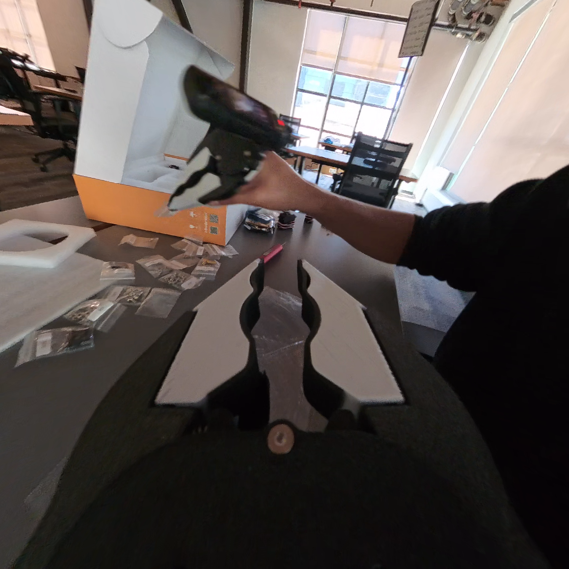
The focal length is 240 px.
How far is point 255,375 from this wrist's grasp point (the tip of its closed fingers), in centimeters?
8.8

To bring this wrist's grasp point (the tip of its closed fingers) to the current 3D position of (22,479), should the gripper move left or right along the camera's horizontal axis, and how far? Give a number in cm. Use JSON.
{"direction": "left", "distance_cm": 18.8}

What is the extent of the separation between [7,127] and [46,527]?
6.022m

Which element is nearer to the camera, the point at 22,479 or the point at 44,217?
the point at 22,479

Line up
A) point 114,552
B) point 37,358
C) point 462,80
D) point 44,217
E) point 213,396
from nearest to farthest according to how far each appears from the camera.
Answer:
point 114,552 → point 213,396 → point 37,358 → point 44,217 → point 462,80

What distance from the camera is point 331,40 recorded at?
4.801 m

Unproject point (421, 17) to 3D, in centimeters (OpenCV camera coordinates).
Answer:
(107.8, -209.4, 187.3)

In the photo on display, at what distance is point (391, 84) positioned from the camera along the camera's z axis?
4.884 metres

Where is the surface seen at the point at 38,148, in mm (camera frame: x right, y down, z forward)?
(-3236, -1782, 3138)

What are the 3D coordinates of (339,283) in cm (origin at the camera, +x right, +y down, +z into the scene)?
(10.8, -0.2, 46.9)

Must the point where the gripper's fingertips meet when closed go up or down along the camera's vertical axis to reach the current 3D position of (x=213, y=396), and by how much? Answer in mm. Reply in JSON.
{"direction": "down", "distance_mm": 44}

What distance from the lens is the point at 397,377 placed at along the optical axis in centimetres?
6.9

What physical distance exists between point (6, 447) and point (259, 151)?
35.2 cm

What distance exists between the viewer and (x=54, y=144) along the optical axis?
11.306 ft

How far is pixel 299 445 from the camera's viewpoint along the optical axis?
51mm

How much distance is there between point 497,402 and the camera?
10.21 inches

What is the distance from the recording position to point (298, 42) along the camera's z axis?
4858 mm

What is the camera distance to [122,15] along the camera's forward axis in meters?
0.308

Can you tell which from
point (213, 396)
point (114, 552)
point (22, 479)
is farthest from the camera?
point (22, 479)

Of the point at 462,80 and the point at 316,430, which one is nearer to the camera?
the point at 316,430

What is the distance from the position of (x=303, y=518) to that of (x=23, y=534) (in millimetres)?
235

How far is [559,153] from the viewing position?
204.1cm

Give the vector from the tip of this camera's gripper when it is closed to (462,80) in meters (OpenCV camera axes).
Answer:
(3.239, -3.688, 4.185)

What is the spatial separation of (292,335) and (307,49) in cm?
678.2

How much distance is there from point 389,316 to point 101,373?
40.3 centimetres

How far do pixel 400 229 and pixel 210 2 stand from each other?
23.821 feet

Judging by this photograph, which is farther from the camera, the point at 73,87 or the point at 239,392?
the point at 73,87
